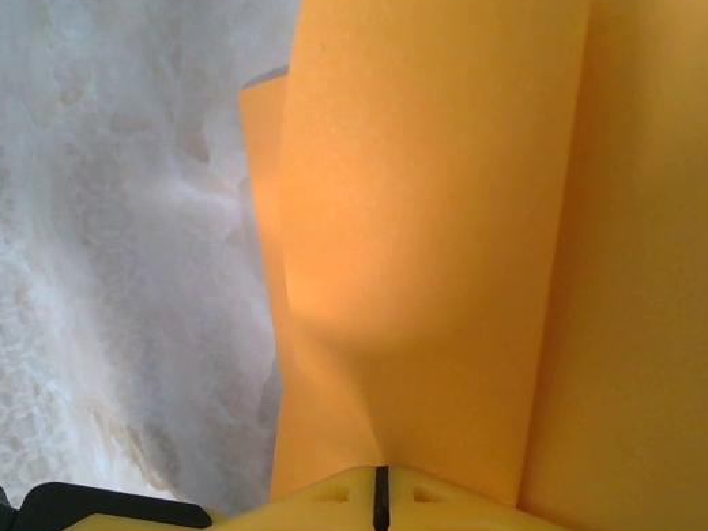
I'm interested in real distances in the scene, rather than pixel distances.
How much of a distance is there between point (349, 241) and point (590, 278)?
1.34 inches

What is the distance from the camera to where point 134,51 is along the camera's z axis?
0.133 meters

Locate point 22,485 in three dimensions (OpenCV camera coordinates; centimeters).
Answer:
(-23.7, 15.8, 38.5)

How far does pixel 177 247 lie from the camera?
0.136 m

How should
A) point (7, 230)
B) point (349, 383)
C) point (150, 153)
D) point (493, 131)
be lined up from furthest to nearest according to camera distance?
point (7, 230), point (150, 153), point (349, 383), point (493, 131)

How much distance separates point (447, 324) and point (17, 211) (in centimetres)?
23.4

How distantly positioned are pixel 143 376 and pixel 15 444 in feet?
0.887

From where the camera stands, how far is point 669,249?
0.054 m

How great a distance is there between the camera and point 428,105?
0.066 metres

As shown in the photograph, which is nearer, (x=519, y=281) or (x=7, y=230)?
(x=519, y=281)

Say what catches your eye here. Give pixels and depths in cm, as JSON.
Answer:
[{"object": "paper plane", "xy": [422, 232], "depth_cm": 7.1}]

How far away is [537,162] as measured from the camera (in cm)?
6.1

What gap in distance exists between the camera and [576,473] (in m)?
0.066

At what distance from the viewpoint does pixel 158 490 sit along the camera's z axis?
0.181 metres

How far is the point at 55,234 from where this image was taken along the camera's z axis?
0.681 ft

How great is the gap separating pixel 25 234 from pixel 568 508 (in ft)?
0.802

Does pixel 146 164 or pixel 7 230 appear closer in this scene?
pixel 146 164

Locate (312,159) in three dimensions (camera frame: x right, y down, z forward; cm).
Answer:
(-0.6, -1.5, 8.0)
